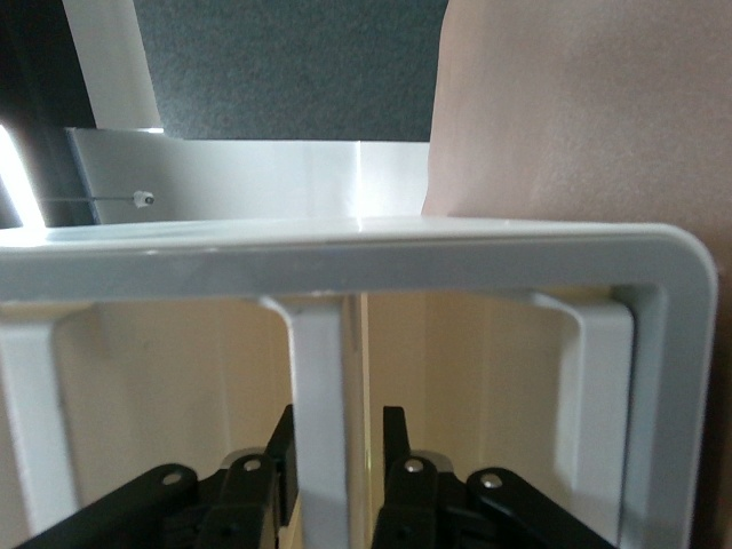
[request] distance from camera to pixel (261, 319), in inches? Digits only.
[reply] 10.8
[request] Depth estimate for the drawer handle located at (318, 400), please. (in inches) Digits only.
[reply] 4.0
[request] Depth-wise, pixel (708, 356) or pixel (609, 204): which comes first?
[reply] pixel (708, 356)
